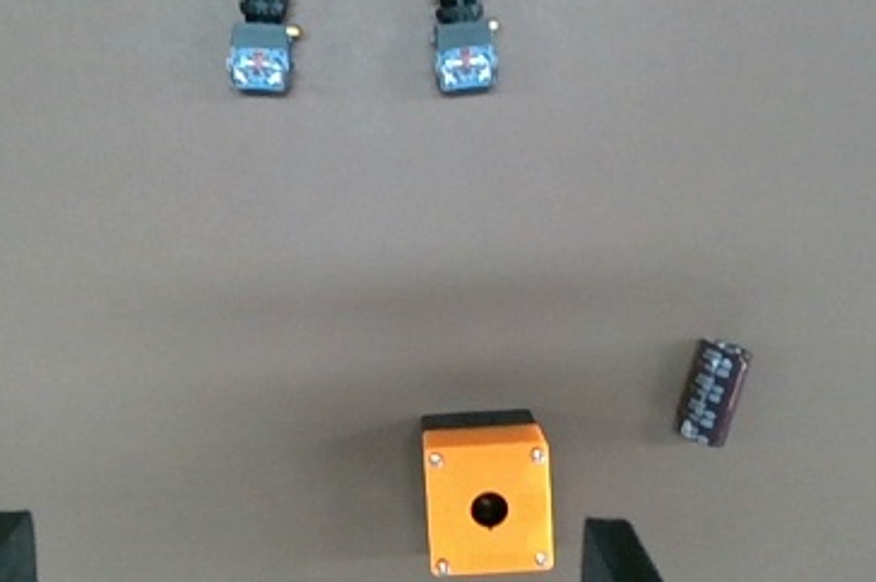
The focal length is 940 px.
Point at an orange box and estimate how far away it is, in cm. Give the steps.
Location: (482, 458)
Edge pixels: (483, 411), (493, 572)
Apparent size = sqrt((493 - 483)^2 + (572 - 411)^2) = 161 px
Actual size ≈ 9.3 cm
Depth = focal length * actual size / apparent size = 940 * 9.3 / 161 = 54.3 cm
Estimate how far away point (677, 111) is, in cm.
57.6
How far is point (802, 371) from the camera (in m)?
0.59
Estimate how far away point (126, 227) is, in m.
0.59
